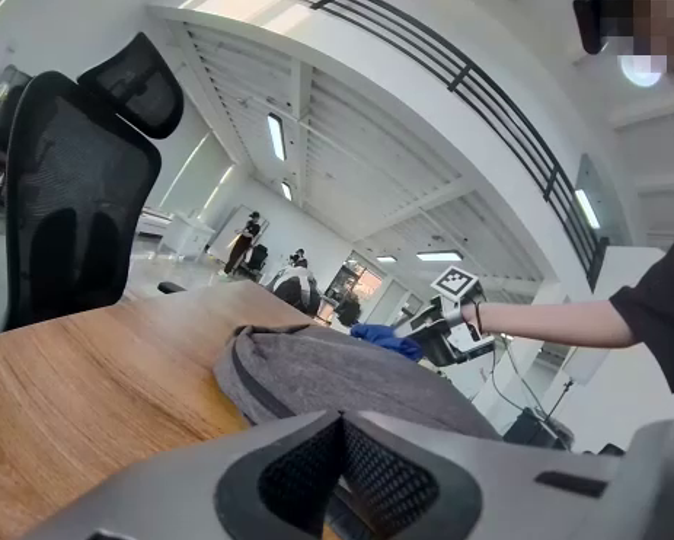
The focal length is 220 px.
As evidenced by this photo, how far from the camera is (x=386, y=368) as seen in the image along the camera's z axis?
22.9 centimetres

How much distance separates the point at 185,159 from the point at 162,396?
507.0 centimetres

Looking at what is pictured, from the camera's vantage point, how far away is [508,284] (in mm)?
2937

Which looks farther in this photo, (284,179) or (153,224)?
(284,179)

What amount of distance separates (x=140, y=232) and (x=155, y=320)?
4.38m

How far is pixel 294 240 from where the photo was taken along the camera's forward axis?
15.571 feet

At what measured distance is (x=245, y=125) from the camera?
3.73m

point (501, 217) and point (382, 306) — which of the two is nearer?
point (501, 217)

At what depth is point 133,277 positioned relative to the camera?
211.7 cm

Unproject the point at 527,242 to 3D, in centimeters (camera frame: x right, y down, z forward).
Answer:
(188.8, -33.4, 180.7)

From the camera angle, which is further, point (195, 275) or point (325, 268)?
point (325, 268)

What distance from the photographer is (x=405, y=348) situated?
39.3 cm

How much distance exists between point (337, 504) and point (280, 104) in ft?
11.82

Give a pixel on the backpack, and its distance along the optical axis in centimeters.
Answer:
[335,380], 19.7 centimeters

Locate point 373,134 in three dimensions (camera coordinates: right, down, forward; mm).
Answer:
(408, -1561, 2359)

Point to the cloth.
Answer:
[389,342]

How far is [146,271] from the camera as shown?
2.49 metres

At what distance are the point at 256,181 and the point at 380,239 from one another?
117.63 inches

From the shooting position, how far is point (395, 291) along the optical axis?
4672 mm
